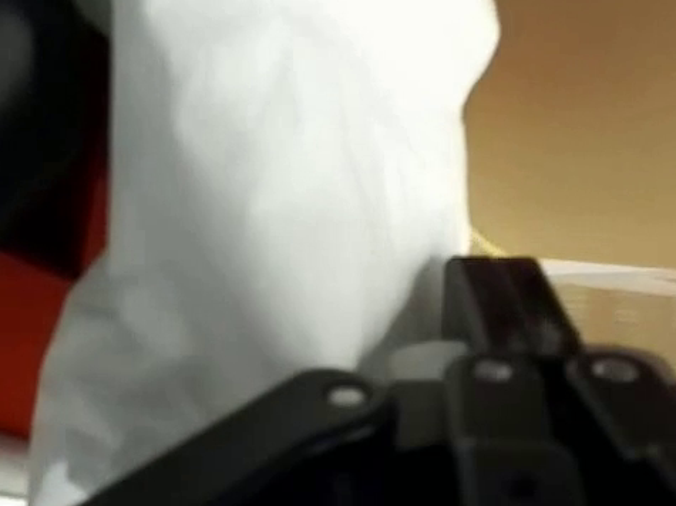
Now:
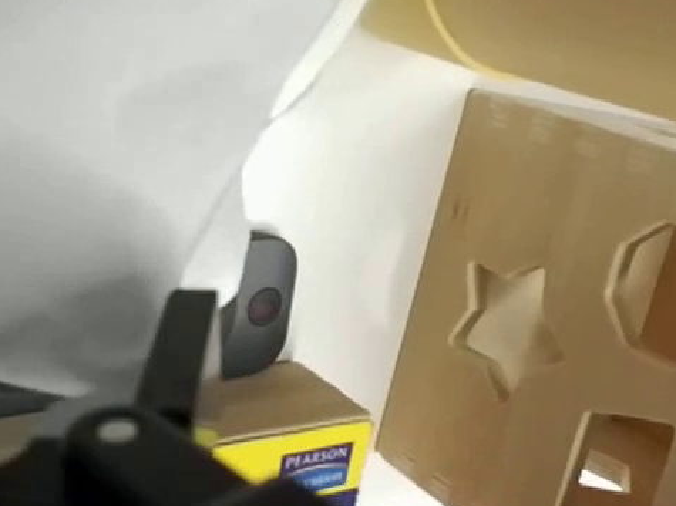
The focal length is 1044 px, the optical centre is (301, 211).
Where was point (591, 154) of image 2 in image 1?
[633, 318]
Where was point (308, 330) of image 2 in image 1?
out of view
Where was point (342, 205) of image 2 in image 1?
hidden
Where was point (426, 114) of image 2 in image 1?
hidden
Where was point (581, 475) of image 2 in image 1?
out of view
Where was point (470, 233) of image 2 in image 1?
hidden
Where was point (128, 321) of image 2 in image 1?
out of view
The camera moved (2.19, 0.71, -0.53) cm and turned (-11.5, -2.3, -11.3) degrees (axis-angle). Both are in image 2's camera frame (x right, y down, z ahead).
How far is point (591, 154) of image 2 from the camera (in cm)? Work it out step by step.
In image 1: (633, 318)
Lens distortion: small
Corrected for the turn = (633, 318) rotated by (11.5, 2.3, 11.3) degrees = (670, 177)
Shift in x = 670 − 591 = 79 px
Pixels from centre = 670 − 301 = 369 px
Depth = (focal length × move right − pixels from centre × move ahead) ÷ shift = (1044 × 2.19 − 369 × (-0.53)) ÷ 79 = (2286.36 − (-195.57)) ÷ 79 = 2481.93 ÷ 79 = 31.4 cm
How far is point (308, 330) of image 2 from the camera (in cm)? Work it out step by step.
In image 1: out of view, so can't triangulate
Depth ≈ 34.7 cm
